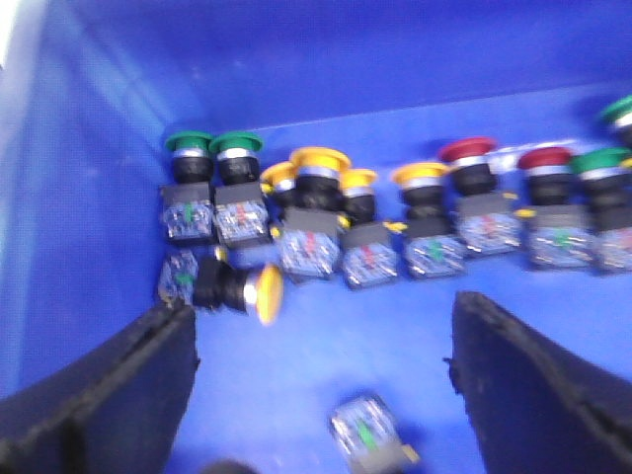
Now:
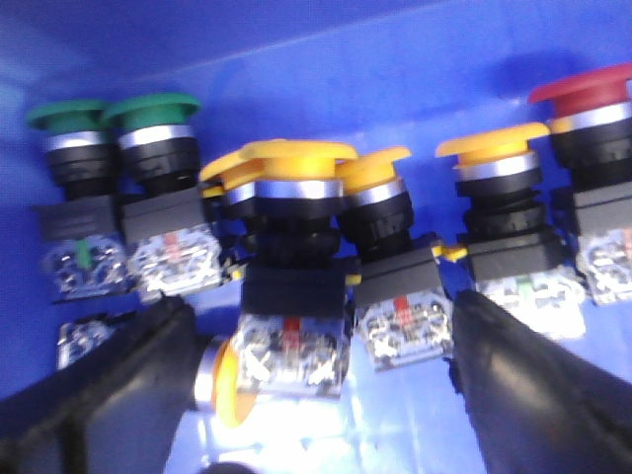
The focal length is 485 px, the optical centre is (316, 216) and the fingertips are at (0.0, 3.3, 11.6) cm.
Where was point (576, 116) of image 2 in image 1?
[461, 160]
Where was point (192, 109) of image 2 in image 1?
[257, 144]
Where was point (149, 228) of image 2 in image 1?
[229, 200]
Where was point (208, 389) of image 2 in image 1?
[253, 297]
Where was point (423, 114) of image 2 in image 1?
[383, 163]
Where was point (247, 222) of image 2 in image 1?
[283, 203]
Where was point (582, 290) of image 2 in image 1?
[463, 249]
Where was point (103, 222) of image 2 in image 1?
[202, 195]
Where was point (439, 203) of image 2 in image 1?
[388, 212]
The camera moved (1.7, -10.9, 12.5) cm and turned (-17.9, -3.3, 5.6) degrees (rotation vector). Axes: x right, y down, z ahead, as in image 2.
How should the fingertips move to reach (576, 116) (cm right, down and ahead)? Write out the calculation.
Same point in image 1: (461, 160)
Lens distortion: small
With the camera's turn undone = (461, 160) rotated by (17.9, 3.3, -5.6) degrees = (493, -25)
Shift in y = -25 − 116 = -141 px
Pixels from centre = -25 − 216 = -241 px
Depth = (focal length × move down − pixels from centre × move ahead) / shift = (485 × (-10.9) − (-241) × 12.5) / (-141) = (-5286.5 − (-3012.5)) / (-141) = -2274 / (-141) = 16.1 cm
Right of the camera ≈ 8.4 cm
Down from the camera ≈ -3.3 cm
From the fingertips = (right, down, depth) − fingertips = (8.4, -3.3, 16.1) − (0.0, 3.3, 11.6) = (8.4, -6.6, 4.5) cm
Between the fingers? no
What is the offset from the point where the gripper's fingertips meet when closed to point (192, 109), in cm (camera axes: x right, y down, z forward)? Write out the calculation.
Same point in image 1: (257, 144)
Lens distortion: small
With the camera's turn undone = (257, 144) rotated by (17.9, 3.3, -5.6) degrees = (266, -17)
Shift in y = -17 − 109 = -126 px
Pixels from centre = -17 − 216 = -233 px
Depth = (focal length × move down − pixels from centre × move ahead) / shift = (485 × (-10.9) − (-233) × 12.5) / (-126) = (-5286.5 − (-2912.5)) / (-126) = -2374 / (-126) = 18.8 cm
Right of the camera = (x − centre x) × depth / focal length = (192 − 316) × 18.8 / 485 = -4.8 cm
Down from the camera = (y − centre y) × depth / focal length = (109 − 216) × 18.8 / 485 = -4.1 cm
From the fingertips = (right, down, depth) − fingertips = (-4.8, -4.1, 18.8) − (0.0, 3.3, 11.6) = (-4.8, -7.4, 7.2) cm
Between the fingers? no
